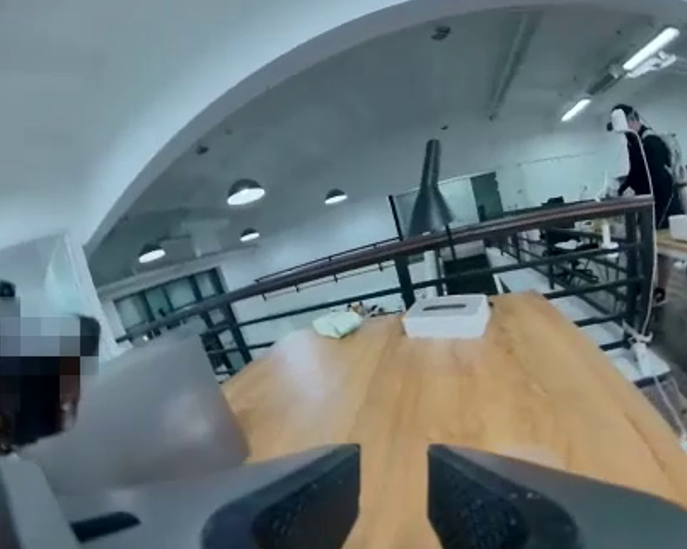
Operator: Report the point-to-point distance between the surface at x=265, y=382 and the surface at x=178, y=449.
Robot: Roughly 14.9 inches
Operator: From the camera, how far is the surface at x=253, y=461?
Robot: Roughly 14.6 inches
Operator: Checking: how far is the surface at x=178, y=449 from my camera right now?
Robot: Roughly 12.3 inches
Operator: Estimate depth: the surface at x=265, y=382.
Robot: Roughly 26.9 inches
